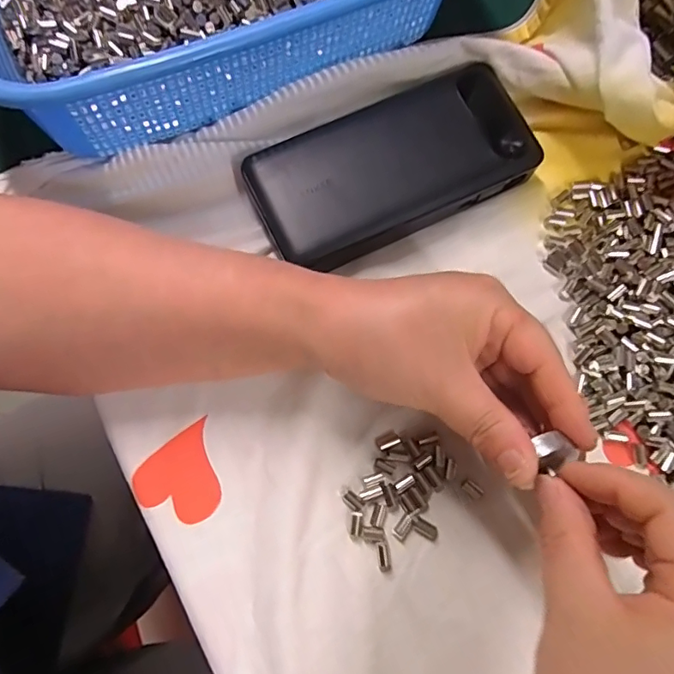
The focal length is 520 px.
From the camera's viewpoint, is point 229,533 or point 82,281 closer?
point 82,281

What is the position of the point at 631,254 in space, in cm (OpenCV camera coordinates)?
(16.2, -4.6, 28.4)

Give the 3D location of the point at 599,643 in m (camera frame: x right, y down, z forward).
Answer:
(0.084, 0.097, 0.164)

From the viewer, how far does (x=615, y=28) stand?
0.248m

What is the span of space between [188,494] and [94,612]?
0.248 m

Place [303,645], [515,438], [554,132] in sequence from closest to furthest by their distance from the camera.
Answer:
[515,438]
[303,645]
[554,132]

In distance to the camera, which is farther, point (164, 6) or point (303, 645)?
point (164, 6)

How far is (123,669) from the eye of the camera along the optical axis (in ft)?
1.377

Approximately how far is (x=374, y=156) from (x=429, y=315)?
11.4 cm

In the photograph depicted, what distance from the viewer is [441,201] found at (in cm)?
27.9

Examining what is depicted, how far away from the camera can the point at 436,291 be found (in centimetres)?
21.5

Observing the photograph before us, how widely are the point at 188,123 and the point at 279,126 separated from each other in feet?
0.169

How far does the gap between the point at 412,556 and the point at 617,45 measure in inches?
10.42

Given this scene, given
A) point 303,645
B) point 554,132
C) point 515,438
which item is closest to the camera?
point 515,438

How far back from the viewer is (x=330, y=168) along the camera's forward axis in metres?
0.278

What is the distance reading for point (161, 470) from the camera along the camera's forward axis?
25.7 cm

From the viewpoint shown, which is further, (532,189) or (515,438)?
(532,189)

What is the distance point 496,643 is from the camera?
0.237 meters

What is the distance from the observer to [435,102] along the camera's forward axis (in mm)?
288

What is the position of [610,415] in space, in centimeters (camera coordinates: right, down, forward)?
(14.1, 4.0, 26.7)

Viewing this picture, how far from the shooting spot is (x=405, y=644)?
238 millimetres

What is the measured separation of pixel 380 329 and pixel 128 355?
109mm

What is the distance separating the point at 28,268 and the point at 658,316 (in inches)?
11.95
